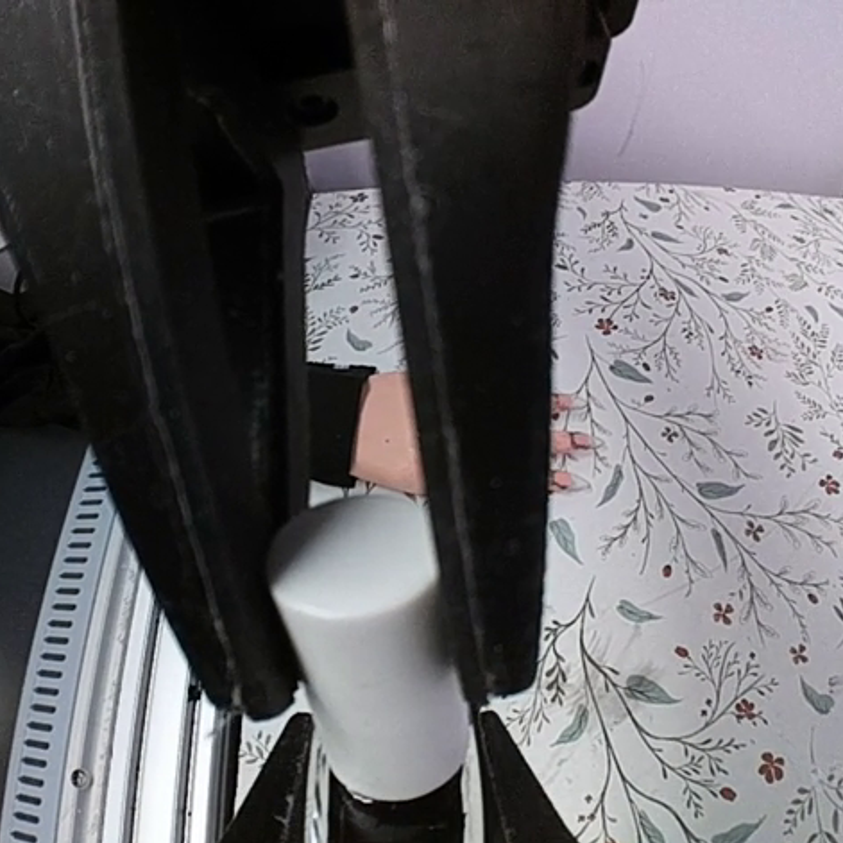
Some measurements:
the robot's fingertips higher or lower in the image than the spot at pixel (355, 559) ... lower
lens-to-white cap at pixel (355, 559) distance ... 47 mm
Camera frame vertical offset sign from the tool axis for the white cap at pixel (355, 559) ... up
